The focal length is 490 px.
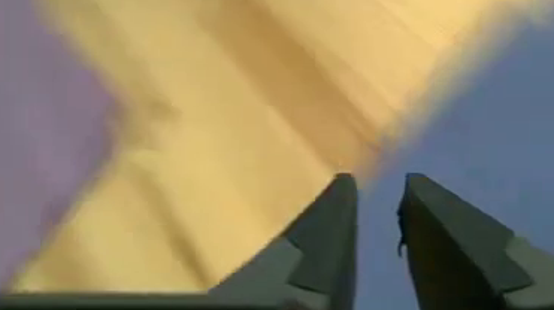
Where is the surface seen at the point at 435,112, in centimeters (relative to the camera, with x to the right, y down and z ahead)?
(6.8, -1.8, 20.1)

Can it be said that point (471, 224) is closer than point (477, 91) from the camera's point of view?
Yes

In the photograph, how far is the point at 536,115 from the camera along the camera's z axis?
177 mm

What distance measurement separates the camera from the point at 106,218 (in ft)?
0.989

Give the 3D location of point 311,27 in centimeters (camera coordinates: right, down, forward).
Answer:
(1.8, -6.5, 24.3)

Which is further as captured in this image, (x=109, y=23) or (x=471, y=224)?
(x=109, y=23)

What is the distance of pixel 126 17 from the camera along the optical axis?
12.81 inches

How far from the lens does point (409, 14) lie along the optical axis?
214 millimetres

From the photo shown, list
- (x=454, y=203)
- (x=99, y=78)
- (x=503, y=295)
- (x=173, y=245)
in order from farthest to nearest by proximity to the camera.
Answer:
1. (x=99, y=78)
2. (x=173, y=245)
3. (x=454, y=203)
4. (x=503, y=295)

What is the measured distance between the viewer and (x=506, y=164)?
181 mm

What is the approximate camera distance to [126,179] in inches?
11.75

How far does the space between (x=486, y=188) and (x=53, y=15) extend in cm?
33.0

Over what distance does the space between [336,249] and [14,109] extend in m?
0.366

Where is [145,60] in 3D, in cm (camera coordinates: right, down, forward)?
(-8.0, -5.9, 30.7)

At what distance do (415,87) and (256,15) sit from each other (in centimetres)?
10.4

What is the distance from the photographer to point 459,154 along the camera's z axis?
19.2 cm

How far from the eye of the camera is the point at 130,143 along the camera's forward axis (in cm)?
30.2

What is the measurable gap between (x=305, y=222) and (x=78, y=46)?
31.5 cm

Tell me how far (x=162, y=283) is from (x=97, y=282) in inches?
1.95

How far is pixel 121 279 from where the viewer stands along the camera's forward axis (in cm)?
28.7

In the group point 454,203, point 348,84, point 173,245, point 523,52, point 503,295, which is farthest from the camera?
point 173,245

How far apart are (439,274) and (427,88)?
0.460ft

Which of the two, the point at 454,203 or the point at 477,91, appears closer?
the point at 454,203
